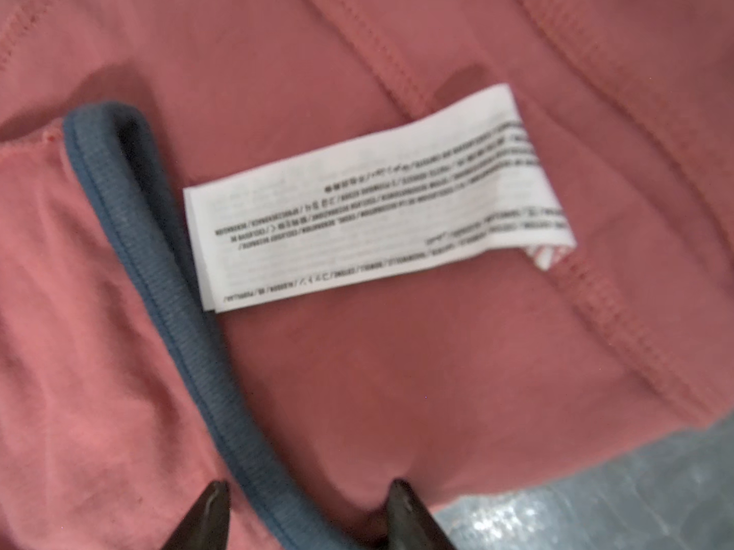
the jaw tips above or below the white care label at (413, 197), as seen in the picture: Below
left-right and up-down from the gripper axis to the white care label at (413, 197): Right 1 inch, then up 3 inches
